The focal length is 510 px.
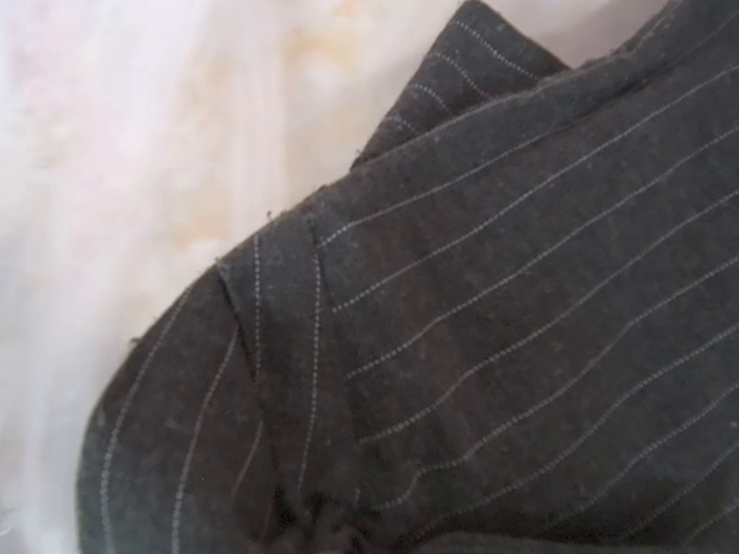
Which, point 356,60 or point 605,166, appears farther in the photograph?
point 356,60

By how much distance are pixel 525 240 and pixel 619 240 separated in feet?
0.07

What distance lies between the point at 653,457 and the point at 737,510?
0.060ft

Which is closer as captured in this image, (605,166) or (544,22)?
(605,166)

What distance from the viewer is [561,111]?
5.42 inches

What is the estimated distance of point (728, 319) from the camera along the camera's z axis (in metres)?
0.12

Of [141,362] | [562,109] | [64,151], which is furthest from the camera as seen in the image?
[64,151]

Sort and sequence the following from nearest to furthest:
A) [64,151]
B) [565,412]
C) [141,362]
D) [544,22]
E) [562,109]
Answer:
[141,362]
[565,412]
[562,109]
[544,22]
[64,151]

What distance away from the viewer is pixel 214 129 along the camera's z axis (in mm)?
204

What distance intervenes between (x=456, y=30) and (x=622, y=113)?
0.05m

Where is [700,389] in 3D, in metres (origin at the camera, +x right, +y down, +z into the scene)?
(0.070, 0.023, 0.120)

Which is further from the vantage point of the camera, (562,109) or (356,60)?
(356,60)

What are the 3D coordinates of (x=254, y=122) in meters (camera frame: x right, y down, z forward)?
(-0.046, -0.056, 0.199)

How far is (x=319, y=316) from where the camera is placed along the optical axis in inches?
3.91

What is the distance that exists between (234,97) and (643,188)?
14.5 cm

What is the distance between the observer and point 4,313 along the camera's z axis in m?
0.22

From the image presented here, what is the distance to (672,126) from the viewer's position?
13.8 centimetres

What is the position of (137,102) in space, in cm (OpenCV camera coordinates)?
(-10.2, -7.1, 21.6)

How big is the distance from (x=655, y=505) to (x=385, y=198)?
0.271 ft

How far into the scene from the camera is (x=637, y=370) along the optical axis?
12.1 cm

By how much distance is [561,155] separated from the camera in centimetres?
13.4

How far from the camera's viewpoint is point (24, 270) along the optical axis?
0.22 meters

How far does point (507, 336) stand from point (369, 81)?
0.357 feet
